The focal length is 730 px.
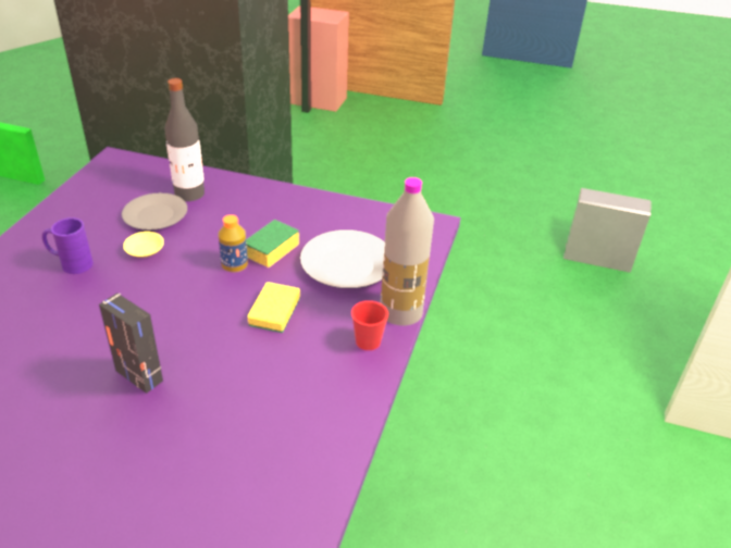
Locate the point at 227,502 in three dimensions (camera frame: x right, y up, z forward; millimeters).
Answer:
(-217, -361, 1132)

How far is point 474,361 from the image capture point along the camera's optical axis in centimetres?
246.1

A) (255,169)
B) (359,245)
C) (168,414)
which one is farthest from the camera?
(255,169)

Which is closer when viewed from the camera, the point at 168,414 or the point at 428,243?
the point at 168,414

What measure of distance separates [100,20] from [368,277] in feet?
4.904

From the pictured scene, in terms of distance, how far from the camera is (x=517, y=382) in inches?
94.33

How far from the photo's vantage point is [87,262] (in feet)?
5.099

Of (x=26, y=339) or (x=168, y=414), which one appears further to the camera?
(x=26, y=339)

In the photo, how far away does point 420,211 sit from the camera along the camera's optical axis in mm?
1319

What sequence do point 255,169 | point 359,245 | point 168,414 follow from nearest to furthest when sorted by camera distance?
point 168,414, point 359,245, point 255,169

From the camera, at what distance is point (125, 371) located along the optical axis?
1305 mm

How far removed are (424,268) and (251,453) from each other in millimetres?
475

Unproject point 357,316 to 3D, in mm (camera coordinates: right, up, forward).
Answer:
(-16, -83, 1407)

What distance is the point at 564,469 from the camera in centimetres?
213.8

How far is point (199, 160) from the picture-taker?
1748 millimetres

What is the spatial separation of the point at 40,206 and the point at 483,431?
4.635ft

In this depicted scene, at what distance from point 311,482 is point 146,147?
1.855m

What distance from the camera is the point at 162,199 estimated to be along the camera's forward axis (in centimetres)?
177.2

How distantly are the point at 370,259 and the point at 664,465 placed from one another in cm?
117.3

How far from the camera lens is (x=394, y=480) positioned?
6.818 feet

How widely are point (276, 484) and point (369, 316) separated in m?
0.393

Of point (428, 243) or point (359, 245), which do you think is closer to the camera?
point (428, 243)

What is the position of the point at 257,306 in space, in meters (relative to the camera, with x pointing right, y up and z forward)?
(-0.219, -0.065, 1.454)
